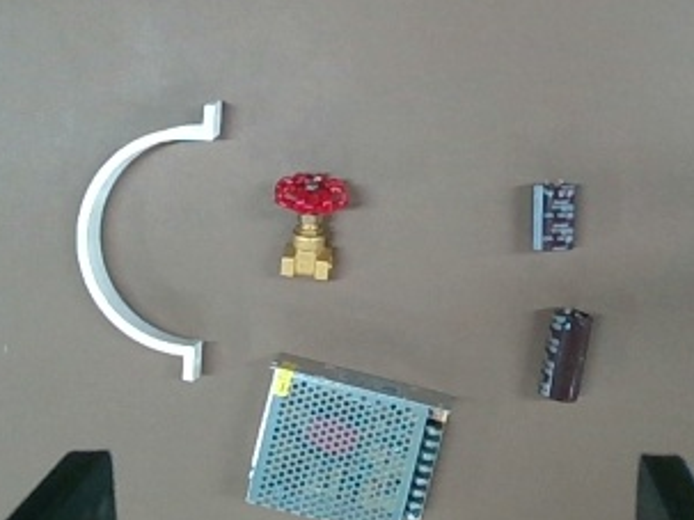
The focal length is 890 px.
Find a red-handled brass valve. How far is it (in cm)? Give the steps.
Position in the image: (310, 193)
Edge pixels: (303, 276), (314, 175)
Apparent size = sqrt((314 - 303)**2 + (276 - 175)**2) = 102 px
True size ~ 7.2 cm
Depth = focal length * true size / apparent size = 890 * 7.2 / 102 = 62.8 cm
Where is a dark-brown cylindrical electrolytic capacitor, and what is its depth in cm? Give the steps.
Position in the image: (569, 335)
Edge pixels: (557, 400), (573, 310)
Apparent size = sqrt((573 - 557)**2 + (400 - 310)**2) = 91 px
True size ~ 6.5 cm
Depth = focal length * true size / apparent size = 890 * 6.5 / 91 = 63.6 cm
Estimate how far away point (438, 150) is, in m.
0.65
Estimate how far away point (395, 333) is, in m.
0.65
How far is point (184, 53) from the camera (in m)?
0.65
